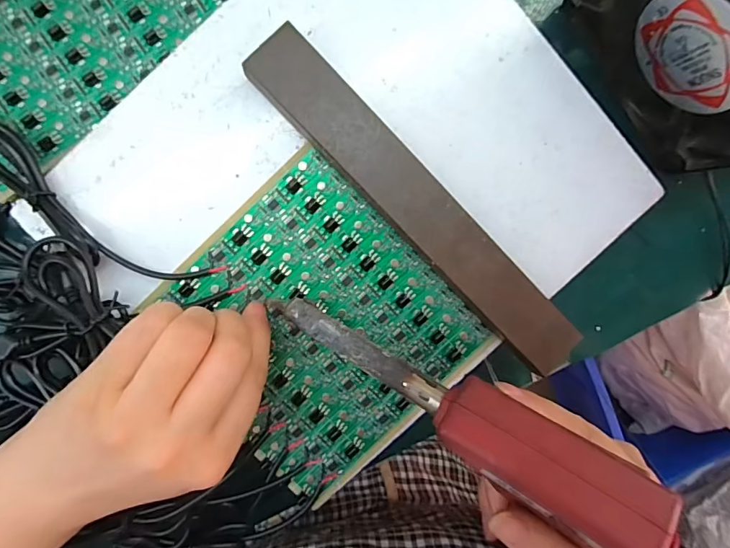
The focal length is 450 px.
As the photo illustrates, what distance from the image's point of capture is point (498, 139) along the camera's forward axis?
0.23 meters

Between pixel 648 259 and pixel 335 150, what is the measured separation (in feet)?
0.68

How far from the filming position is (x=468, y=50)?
0.23m

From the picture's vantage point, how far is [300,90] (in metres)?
0.21

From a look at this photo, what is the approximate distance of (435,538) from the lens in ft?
0.75

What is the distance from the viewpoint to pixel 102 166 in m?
0.22

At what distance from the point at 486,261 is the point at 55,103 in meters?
0.23

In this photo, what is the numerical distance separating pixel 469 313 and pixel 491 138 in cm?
9.2

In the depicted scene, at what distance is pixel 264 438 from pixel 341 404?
4.5 centimetres

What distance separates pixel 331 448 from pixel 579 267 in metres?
0.17

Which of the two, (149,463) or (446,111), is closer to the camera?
(149,463)

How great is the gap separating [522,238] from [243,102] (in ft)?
0.52

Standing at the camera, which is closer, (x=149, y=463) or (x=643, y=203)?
(x=149, y=463)

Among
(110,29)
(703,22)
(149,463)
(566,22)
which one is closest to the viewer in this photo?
(149,463)

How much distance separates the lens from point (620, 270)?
0.28 meters

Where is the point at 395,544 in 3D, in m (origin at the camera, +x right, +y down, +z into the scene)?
(0.015, 0.135, 0.226)

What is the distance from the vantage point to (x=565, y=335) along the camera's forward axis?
23.0 centimetres

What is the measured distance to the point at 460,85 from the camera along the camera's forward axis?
230 mm

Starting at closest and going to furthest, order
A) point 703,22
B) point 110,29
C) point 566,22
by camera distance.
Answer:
point 703,22, point 110,29, point 566,22

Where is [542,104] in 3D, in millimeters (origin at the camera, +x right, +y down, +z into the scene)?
(91, -86, 232)

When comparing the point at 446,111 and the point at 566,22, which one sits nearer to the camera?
the point at 446,111

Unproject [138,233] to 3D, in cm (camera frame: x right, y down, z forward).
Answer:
(-11.5, -2.0, 23.0)

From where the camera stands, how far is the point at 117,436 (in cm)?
16.3
